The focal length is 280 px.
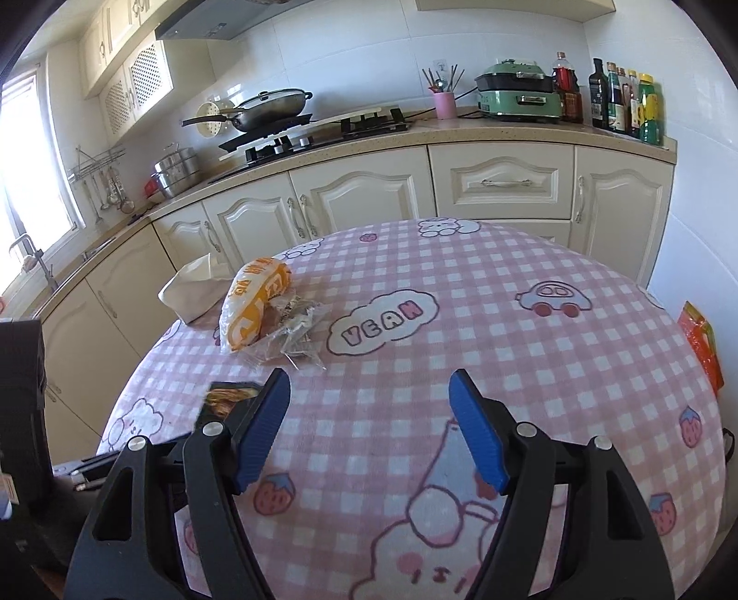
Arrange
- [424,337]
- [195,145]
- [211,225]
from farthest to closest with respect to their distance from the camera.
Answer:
[195,145]
[211,225]
[424,337]

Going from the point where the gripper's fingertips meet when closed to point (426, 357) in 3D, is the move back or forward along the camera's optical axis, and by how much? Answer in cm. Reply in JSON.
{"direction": "forward", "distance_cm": 7.0}

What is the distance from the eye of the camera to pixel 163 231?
104.6 centimetres

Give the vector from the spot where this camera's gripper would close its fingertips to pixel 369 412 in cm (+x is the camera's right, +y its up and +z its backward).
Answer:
(0.0, -3.6, -4.5)

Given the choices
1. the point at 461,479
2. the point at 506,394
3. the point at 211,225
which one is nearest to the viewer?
the point at 461,479

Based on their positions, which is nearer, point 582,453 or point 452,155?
point 582,453

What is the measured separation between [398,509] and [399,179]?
74.9 centimetres

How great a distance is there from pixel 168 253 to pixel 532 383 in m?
1.484

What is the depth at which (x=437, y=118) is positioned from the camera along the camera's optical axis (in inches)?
36.22

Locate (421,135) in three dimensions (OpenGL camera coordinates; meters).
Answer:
(0.136, 0.418, -0.630)

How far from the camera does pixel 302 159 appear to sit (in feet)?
2.416

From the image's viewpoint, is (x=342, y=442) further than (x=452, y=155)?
No

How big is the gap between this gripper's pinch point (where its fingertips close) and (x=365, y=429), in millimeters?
57

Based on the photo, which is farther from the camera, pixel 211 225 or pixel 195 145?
pixel 195 145

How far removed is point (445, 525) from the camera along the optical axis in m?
0.106

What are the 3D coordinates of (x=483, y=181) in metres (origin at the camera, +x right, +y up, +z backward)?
(0.305, 0.317, -0.667)

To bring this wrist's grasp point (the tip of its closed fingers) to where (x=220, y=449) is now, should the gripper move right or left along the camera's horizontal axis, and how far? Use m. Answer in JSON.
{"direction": "left", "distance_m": 0.045}

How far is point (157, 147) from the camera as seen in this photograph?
52.69 inches

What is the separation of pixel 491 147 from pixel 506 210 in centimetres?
18.2

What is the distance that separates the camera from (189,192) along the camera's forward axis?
98.9cm

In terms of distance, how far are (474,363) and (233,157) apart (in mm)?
1664

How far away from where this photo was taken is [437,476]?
131mm

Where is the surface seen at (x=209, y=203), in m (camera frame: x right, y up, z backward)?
(-0.592, 0.360, -0.902)

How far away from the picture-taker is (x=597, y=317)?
0.584 feet

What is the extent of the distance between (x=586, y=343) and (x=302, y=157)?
79.9 centimetres

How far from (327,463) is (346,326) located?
0.121 meters

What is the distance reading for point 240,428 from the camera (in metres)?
0.078
